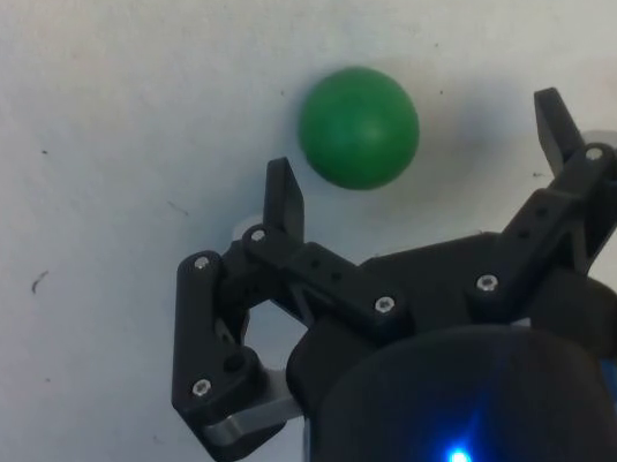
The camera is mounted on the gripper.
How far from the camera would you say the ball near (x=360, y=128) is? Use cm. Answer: about 23.6 cm
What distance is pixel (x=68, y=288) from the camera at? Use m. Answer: about 0.326 m
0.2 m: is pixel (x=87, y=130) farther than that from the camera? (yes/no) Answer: yes
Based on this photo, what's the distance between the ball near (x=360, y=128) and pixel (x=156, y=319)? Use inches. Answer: about 6.2 in
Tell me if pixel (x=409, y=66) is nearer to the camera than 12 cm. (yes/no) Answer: no
